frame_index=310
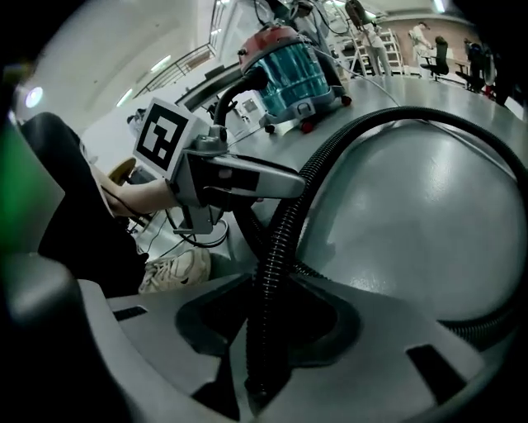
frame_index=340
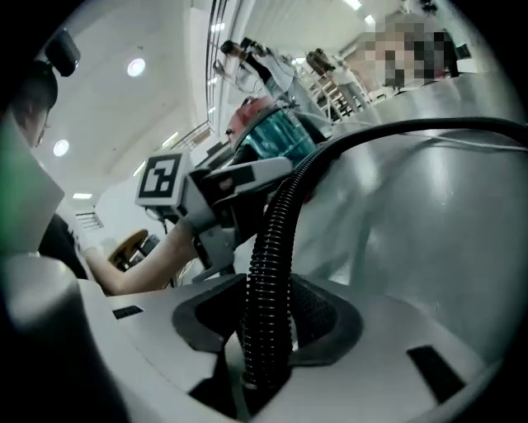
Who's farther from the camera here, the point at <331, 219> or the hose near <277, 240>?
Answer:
The point at <331, 219>
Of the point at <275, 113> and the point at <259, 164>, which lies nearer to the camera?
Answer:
The point at <259, 164>
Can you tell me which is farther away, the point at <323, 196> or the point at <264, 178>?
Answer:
The point at <323, 196>
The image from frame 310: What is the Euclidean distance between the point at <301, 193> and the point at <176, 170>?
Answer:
Around 12.8 cm
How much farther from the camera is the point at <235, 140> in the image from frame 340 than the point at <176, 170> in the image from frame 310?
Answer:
34.4 cm
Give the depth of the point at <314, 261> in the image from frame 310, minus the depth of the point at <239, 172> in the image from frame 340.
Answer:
3.4 cm
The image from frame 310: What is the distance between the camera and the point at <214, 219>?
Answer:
Around 16.0 cm
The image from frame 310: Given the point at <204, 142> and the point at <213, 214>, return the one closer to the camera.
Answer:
The point at <204, 142>
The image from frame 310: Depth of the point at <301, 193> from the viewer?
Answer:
Around 12.7 cm
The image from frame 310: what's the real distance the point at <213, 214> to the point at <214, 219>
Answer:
Around 0.7 cm
